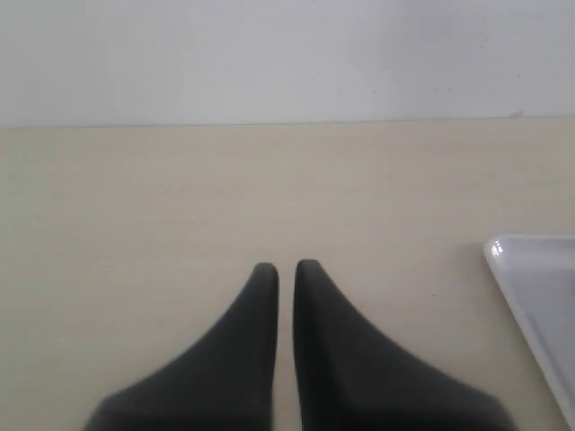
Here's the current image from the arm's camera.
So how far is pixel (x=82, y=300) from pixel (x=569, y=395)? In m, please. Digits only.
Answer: 0.364
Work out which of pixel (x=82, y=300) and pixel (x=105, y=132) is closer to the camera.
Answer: pixel (x=82, y=300)
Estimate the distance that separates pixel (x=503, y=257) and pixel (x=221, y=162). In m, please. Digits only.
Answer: 0.340
